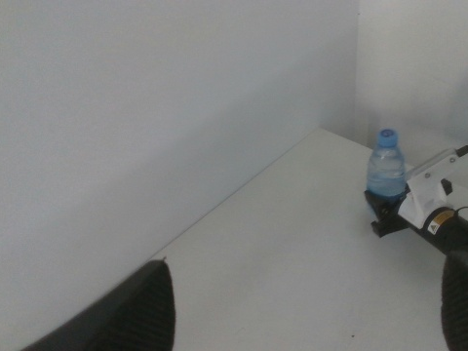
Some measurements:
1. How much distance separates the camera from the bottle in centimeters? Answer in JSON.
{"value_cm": 68.9}
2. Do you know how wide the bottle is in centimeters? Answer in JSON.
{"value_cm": 5.7}
